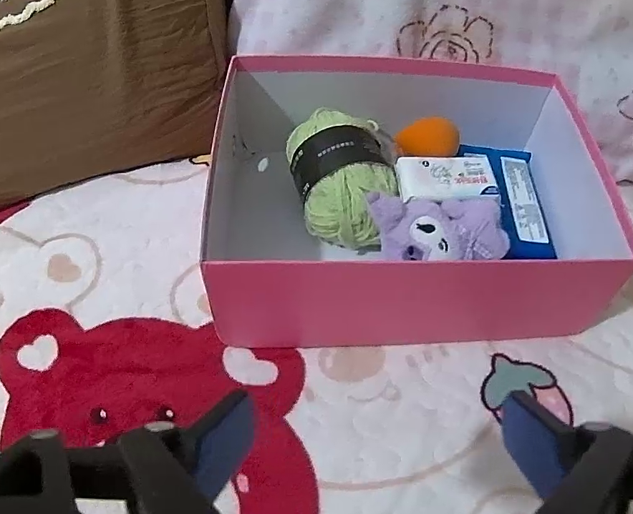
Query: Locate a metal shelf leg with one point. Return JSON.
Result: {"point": null}
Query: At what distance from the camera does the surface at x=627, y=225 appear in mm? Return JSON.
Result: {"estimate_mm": 325}
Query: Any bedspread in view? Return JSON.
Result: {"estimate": true}
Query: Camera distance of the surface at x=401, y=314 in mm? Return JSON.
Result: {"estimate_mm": 348}
